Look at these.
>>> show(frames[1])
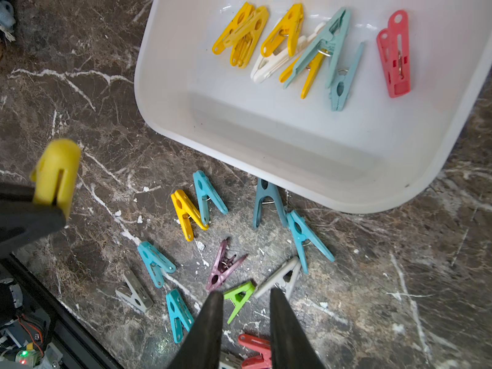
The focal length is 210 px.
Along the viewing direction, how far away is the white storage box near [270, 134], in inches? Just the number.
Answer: 8.4
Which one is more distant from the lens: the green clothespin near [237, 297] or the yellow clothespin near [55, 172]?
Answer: green clothespin
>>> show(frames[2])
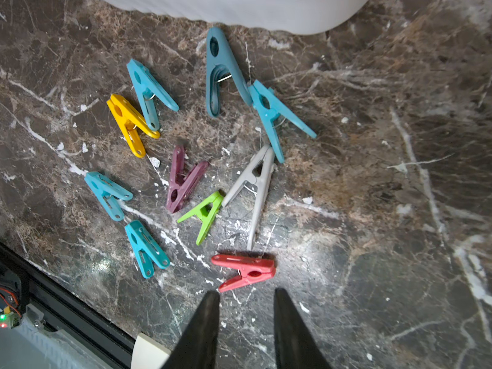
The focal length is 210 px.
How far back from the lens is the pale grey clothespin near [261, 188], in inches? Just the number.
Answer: 6.0
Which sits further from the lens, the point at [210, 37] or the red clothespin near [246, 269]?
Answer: red clothespin near [246, 269]
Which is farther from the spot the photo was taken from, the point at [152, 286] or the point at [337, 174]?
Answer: point at [152, 286]
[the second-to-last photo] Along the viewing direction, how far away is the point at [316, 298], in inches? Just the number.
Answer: 8.0
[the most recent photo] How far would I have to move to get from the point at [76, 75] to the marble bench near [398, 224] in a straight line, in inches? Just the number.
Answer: 12.3
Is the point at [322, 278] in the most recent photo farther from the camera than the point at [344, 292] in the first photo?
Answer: no
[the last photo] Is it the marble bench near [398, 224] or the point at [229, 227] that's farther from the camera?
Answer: point at [229, 227]
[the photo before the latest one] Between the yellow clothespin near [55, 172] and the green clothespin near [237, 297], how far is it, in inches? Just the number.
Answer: 7.5
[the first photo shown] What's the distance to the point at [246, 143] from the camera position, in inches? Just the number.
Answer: 8.7
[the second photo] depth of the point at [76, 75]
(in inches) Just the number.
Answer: 8.2
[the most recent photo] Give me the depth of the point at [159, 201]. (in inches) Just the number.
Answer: 8.0
